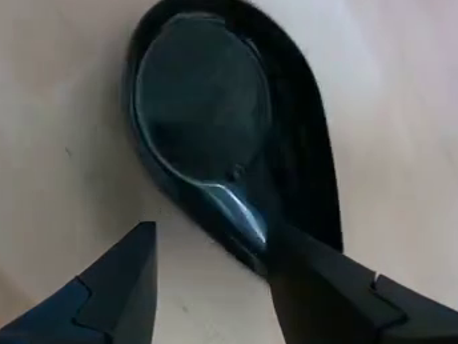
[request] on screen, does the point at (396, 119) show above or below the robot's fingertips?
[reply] Above
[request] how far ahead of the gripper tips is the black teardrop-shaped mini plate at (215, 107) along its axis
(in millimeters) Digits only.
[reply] 10
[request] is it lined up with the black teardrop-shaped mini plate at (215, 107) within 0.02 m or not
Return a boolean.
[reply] False
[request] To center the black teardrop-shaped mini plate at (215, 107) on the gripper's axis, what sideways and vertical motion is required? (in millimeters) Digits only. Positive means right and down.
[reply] -2, -33
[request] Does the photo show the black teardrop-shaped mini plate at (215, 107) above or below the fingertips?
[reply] Above
